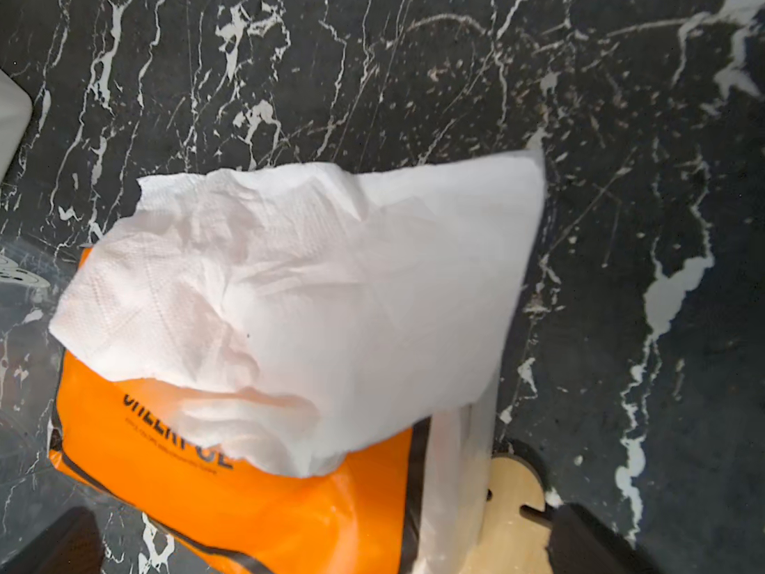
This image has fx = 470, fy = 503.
Vertical direction from the tool axis to the orange pack seen at <316, 540> in wrist view: Down
fingertip offset to the tissue paper seen at <270, 247>: 1.8 cm left; 3.0 cm up; 6.2 cm forward
tool tip to the orange pack seen at <316, 540> along axis: 1.8 cm
sideways offset of the orange pack seen at <316, 540> from fingertips: 0.4 cm left
